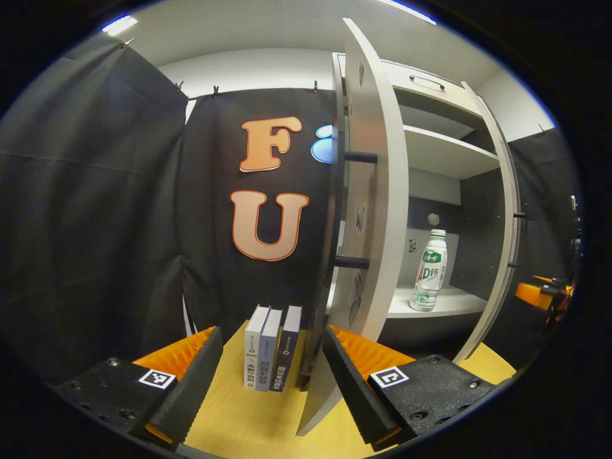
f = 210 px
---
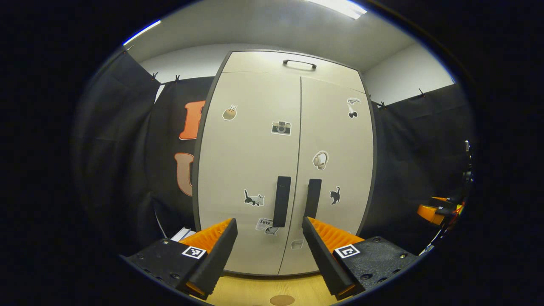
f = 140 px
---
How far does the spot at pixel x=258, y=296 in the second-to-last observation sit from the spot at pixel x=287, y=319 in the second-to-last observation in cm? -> 44.1 centimeters.
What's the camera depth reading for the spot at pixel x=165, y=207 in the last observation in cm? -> 67.7 centimeters.
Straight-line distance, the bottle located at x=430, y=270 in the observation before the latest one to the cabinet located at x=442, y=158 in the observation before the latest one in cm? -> 38.7 centimeters.
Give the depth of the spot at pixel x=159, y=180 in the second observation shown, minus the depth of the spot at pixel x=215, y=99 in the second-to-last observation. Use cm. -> -16.8 centimeters.
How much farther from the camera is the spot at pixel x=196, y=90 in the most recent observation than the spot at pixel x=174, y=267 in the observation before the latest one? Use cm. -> 13.1 centimeters.
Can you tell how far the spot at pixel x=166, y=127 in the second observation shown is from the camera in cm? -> 74.6 centimeters.
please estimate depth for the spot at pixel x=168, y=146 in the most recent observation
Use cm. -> 73.9 centimeters.
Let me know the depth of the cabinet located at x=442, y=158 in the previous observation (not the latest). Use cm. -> 49.1 centimeters.
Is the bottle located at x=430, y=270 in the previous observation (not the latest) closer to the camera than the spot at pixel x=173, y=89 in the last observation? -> Yep.
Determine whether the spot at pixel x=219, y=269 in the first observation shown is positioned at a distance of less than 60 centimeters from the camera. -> Nope.
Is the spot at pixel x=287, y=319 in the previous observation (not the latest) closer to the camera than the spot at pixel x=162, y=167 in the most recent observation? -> Yep.
